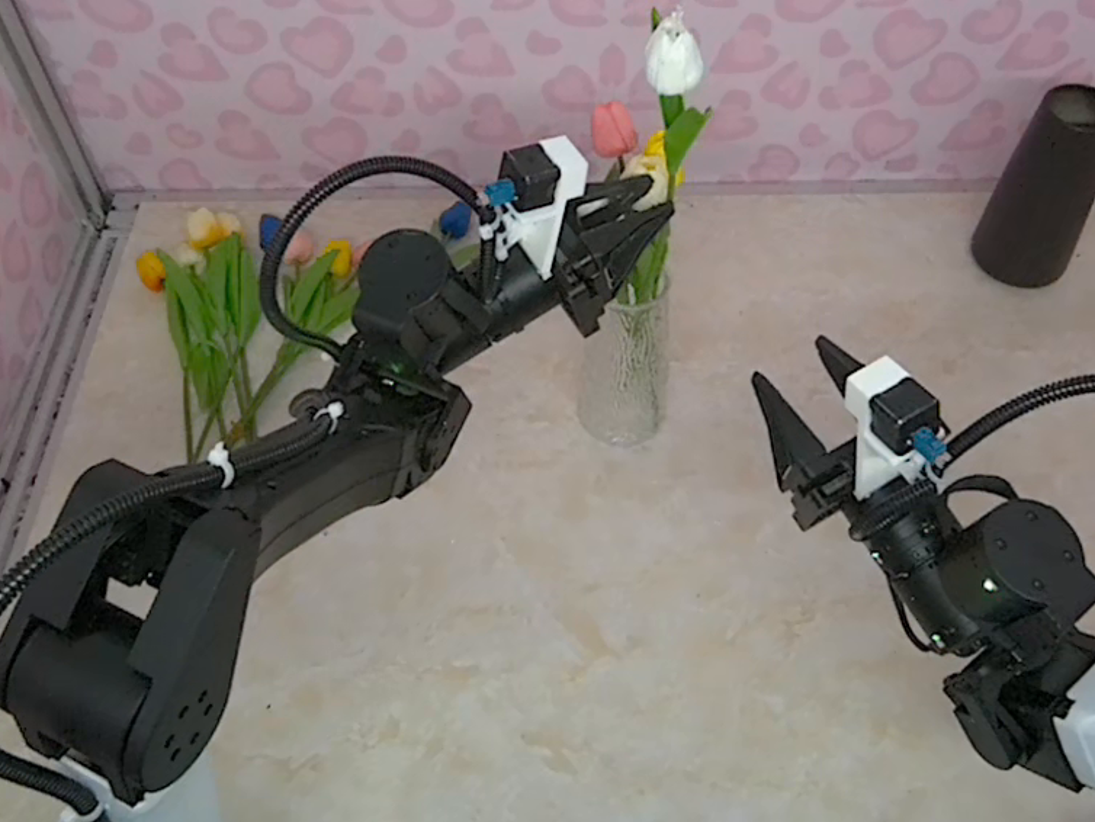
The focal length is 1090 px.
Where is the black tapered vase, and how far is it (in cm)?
(1057, 159), 103.4 cm
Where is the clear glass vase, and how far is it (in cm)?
(623, 389), 101.2 cm
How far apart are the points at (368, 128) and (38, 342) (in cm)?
41.8
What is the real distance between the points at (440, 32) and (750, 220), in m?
0.40
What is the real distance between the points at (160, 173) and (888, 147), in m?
0.83
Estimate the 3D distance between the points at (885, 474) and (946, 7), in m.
0.61
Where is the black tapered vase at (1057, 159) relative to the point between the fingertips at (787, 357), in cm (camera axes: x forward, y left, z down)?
29.4, -32.0, -17.0
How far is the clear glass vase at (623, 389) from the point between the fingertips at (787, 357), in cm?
29.2
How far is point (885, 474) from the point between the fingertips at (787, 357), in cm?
10.5
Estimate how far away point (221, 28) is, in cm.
109.2
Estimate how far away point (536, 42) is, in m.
1.11
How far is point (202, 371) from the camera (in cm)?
106.3
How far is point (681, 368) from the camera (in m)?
1.08
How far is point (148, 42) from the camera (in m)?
1.10
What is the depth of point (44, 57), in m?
1.10
